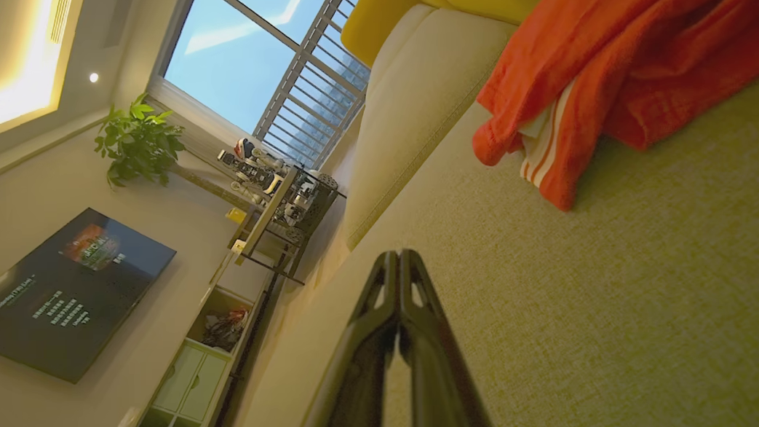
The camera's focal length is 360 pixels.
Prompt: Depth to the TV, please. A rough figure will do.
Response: 214 centimeters, roughly.

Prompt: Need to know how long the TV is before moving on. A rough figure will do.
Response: That's around 119 centimeters.

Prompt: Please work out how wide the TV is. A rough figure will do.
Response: It measures about 78 centimeters.

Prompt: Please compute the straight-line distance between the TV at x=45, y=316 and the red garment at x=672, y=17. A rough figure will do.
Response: About 308 centimeters.

